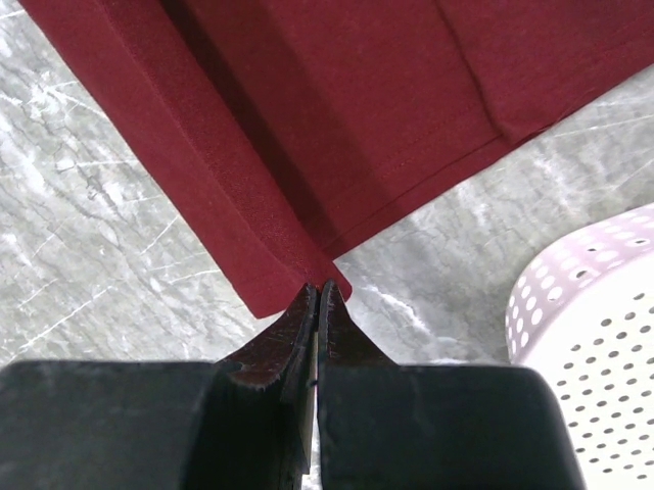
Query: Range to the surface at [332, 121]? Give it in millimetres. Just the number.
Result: 195
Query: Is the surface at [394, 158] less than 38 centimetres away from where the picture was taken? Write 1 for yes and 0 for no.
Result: 1
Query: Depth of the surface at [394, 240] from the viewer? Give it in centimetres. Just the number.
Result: 21.5
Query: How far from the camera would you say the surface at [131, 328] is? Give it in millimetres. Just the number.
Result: 252
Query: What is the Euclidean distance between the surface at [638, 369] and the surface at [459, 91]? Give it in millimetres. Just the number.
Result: 184
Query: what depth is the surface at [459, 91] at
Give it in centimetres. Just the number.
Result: 18.3
